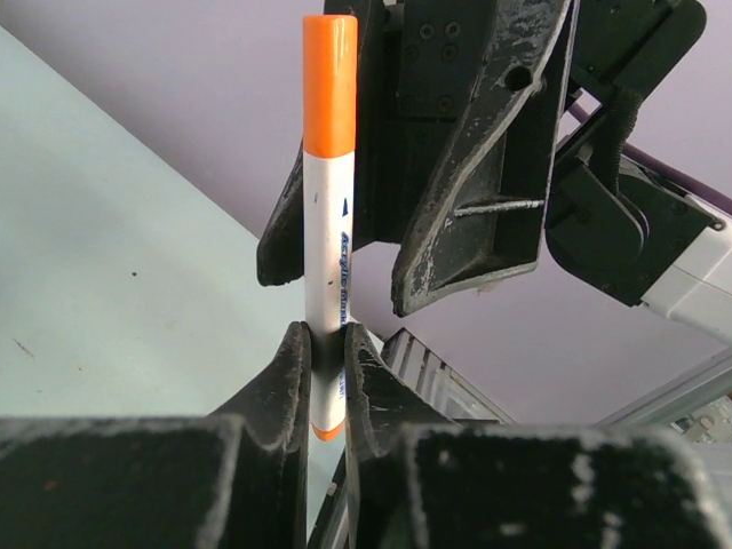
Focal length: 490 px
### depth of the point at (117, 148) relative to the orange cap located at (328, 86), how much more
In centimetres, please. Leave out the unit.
46.5

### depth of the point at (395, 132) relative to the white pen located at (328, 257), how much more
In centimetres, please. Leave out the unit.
6.8

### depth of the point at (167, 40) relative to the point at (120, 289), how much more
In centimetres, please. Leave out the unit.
16.8

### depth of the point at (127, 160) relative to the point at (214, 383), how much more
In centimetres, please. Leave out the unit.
13.0

